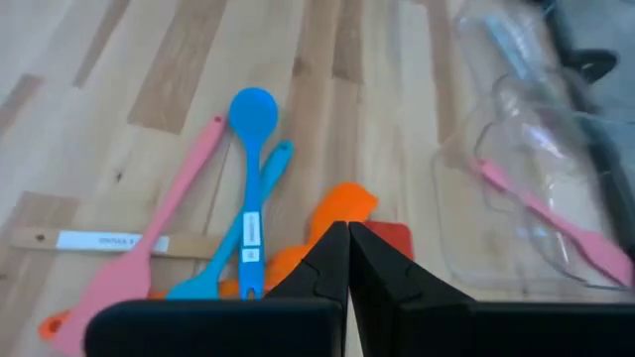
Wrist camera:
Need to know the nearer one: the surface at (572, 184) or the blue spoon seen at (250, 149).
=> blue spoon seen at (250, 149)
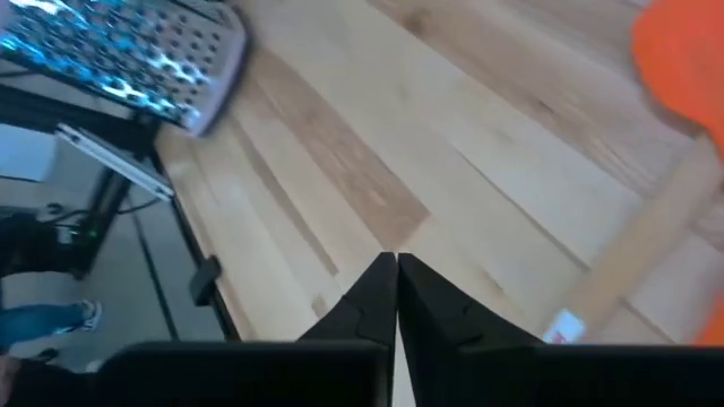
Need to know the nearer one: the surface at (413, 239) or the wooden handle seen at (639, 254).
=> wooden handle seen at (639, 254)
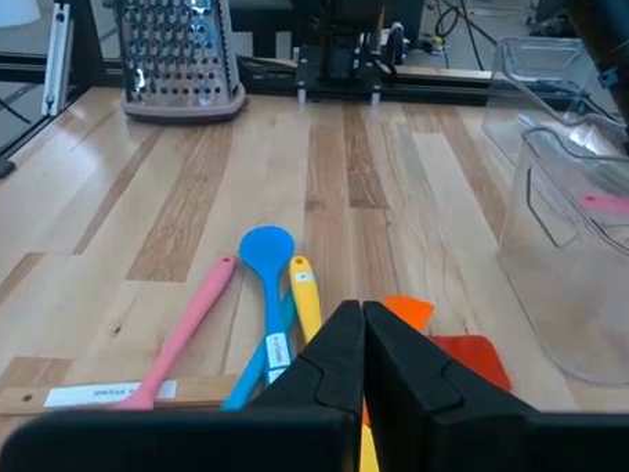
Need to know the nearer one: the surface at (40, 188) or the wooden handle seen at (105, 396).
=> wooden handle seen at (105, 396)
